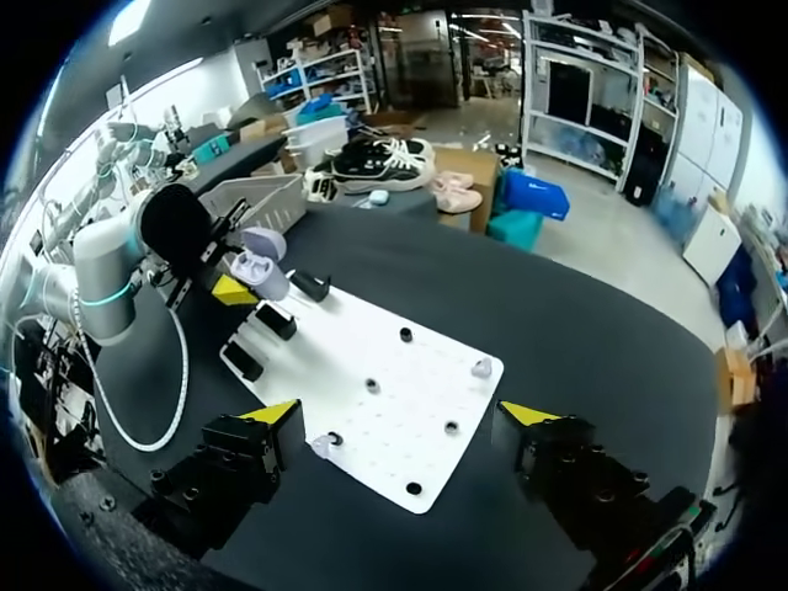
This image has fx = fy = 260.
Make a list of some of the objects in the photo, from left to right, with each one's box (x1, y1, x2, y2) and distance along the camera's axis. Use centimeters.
- white perforated board: [220, 286, 504, 513]; 22.2 cm
- cardboard box: [240, 113, 288, 143]; 168.7 cm
- black and white sneaker: [332, 149, 435, 193]; 64.5 cm
- pink shoe: [431, 175, 483, 214]; 77.0 cm
- cardboard box: [435, 147, 500, 234]; 98.7 cm
- pink shoe: [437, 171, 474, 190]; 85.2 cm
- blue plastic bin: [504, 169, 570, 220]; 103.8 cm

